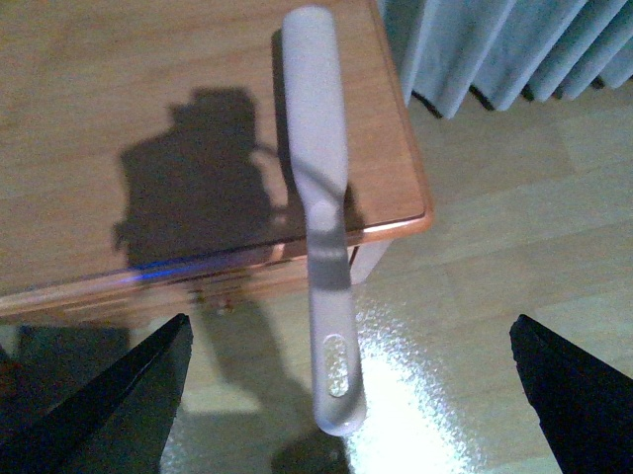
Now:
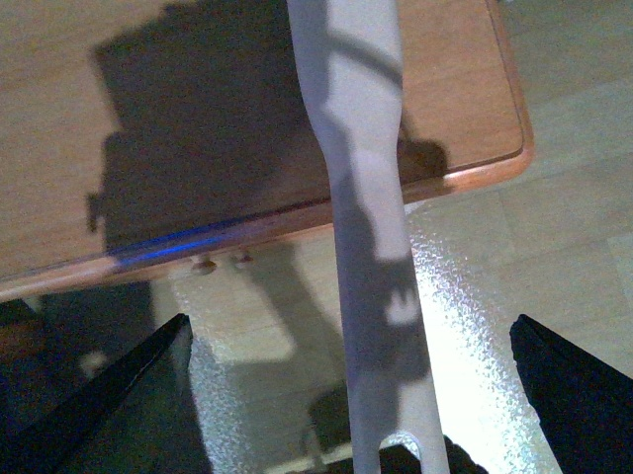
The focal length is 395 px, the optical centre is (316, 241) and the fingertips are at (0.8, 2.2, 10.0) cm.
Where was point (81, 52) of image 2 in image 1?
[131, 140]
